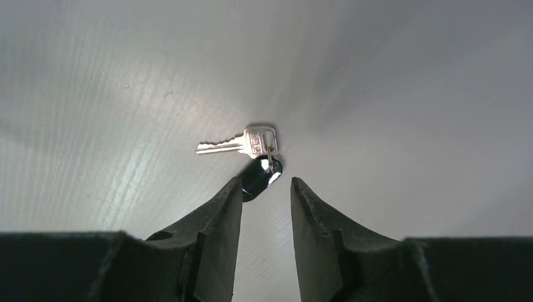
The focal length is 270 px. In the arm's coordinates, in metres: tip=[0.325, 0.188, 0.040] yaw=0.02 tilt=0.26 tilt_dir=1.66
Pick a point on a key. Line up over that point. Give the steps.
Key: pixel (252, 144)
Where the gripper would land: (266, 149)
Error right in the picture ≈ -0.009 m
Error up in the picture ≈ 0.004 m
Picture right, in the arm's axes = (cos(yaw), sin(yaw)) = (cos(0.02), sin(0.02)) = (1.000, 0.020)
Picture up, in the arm's axes = (-sin(yaw), cos(yaw)) = (-0.020, 1.000)
Move = error right × picture right + error up × picture up = -0.009 × (1.000, 0.020) + 0.004 × (-0.020, 1.000) = (-0.009, 0.004) m
New position = tip + move = (0.325, 0.188) + (-0.009, 0.004) = (0.316, 0.192) m
Length of the move = √((-0.009)² + 0.004²) = 0.010 m
Lined up before moving (within 0.02 m)? 0.010 < 0.02, so yes
